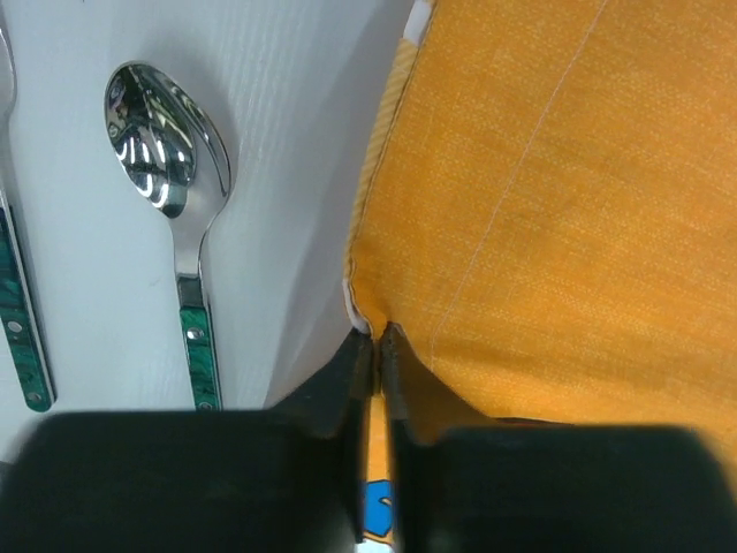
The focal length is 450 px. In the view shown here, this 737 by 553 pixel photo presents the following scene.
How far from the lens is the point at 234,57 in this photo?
15.5 centimetres

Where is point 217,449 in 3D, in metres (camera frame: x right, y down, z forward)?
(-0.011, 0.013, 0.032)

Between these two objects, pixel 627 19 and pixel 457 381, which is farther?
pixel 457 381

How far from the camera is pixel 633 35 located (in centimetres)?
13.8

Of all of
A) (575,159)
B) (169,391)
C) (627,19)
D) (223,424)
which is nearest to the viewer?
(223,424)

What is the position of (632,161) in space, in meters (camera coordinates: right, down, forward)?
(0.091, -0.041, 0.157)

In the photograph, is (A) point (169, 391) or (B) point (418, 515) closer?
(B) point (418, 515)

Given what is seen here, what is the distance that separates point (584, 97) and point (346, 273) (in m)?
0.105

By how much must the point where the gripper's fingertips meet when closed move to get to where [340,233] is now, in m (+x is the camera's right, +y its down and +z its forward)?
(-0.015, -0.037, 0.034)

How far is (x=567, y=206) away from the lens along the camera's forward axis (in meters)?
0.164

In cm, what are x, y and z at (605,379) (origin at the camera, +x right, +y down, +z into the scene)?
(10.4, 4.6, 20.1)

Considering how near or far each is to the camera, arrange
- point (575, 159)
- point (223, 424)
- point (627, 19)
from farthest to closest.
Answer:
point (575, 159) → point (627, 19) → point (223, 424)

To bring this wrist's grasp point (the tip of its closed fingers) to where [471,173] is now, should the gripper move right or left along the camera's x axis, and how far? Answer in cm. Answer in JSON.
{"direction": "right", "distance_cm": 3.4}

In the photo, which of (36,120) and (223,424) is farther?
(36,120)

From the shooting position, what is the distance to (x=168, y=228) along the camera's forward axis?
0.614ft

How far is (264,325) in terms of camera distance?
0.207 meters

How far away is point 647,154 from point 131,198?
0.644 ft

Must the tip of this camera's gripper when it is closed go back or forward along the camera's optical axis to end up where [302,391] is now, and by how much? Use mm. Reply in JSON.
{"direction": "back", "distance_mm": 60}

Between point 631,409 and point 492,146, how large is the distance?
0.142 meters

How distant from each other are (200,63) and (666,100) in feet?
0.520

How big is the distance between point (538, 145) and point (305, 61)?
8.5 centimetres

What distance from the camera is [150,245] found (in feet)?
0.627

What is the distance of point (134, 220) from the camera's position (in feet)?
0.610

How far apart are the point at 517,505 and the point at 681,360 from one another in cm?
20.7

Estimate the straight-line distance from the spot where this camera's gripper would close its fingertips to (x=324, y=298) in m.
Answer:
0.055

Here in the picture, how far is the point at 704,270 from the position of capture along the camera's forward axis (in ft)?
0.574

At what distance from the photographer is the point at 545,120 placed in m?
0.151
